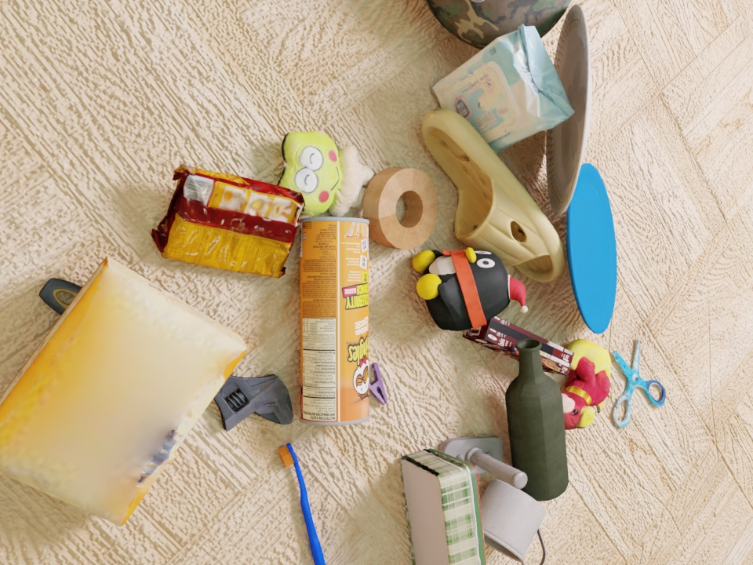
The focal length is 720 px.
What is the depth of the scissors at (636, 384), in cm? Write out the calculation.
Edge pixels: (616, 350), (616, 427)
Actual size parallel to the image plane ≈ 11.4 cm
Apparent size = 427 - 350 = 77 px
Depth = focal length · actual size / apparent size = 720 · 11.4 / 77 = 106.6 cm
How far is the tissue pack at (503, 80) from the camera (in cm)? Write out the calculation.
Edge pixels: (441, 107), (548, 53)
Actual size parallel to the image plane ≈ 13.8 cm
Apparent size = √((548 - 441)² + (107 - 53)²) = 120 px
Depth = focal length · actual size / apparent size = 720 · 13.8 / 120 = 82.8 cm
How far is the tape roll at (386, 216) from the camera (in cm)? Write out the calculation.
Edge pixels: (400, 167), (400, 249)
Actual size parallel to the image plane ≈ 9.5 cm
Apparent size = 249 - 167 = 82 px
Depth = focal length · actual size / apparent size = 720 · 9.5 / 82 = 83.4 cm
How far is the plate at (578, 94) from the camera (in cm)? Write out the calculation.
Edge pixels: (579, 6), (557, 218)
Actual size parallel to the image plane ≈ 25.5 cm
Apparent size = √((579 - 557)² + (218 - 6)²) = 213 px
Depth = focal length · actual size / apparent size = 720 · 25.5 / 213 = 86.2 cm
